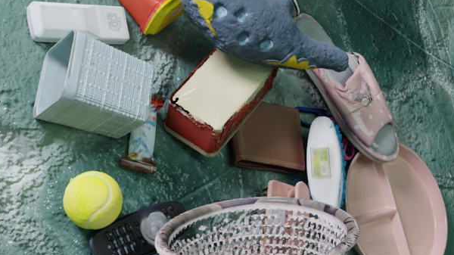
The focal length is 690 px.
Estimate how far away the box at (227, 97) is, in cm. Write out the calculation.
Edge pixels: (274, 67), (202, 155)
Physical size parallel to the image plane ≈ 15.0 cm
Size in pixels = √((274 − 202)² + (155 − 67)²) = 114 px
Distance from the camera = focal length × physical size / size in pixels = 690 × 15.0 / 114 = 90.8 cm
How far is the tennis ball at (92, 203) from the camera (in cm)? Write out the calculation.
Edge pixels: (62, 200), (122, 200)
Physical size parallel to the image plane ≈ 6.8 cm
Size in pixels = 122 − 62 = 60 px
Distance from the camera = focal length × physical size / size in pixels = 690 × 6.8 / 60 = 78.2 cm
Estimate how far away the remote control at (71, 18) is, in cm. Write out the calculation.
Edge pixels: (27, 21), (127, 24)
Physical size parallel to the image plane ≈ 12.6 cm
Size in pixels = √((127 − 27)² + (24 − 21)²) = 100 px
Distance from the camera = focal length × physical size / size in pixels = 690 × 12.6 / 100 = 86.9 cm
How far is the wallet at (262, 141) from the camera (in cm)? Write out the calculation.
Edge pixels: (229, 143), (303, 143)
Physical size parallel to the image plane ≈ 10.6 cm
Size in pixels = 303 − 229 = 74 px
Distance from the camera = focal length × physical size / size in pixels = 690 × 10.6 / 74 = 98.8 cm
